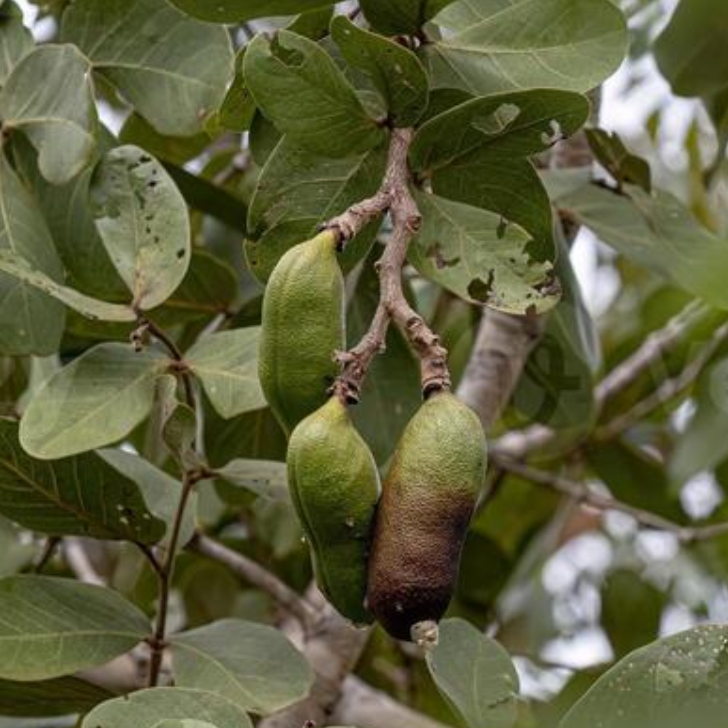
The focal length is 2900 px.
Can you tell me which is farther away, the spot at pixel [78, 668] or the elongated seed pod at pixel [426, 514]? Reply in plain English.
The spot at pixel [78, 668] is farther.

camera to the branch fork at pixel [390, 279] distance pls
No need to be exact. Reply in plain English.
It's 117 cm away.

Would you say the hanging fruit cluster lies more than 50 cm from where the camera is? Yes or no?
Yes

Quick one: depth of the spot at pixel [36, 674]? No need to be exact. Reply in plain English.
It's 136 cm away.

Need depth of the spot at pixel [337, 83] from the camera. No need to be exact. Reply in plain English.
119 cm from the camera.

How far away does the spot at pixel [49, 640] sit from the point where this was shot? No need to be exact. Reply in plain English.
It's 137 cm away.

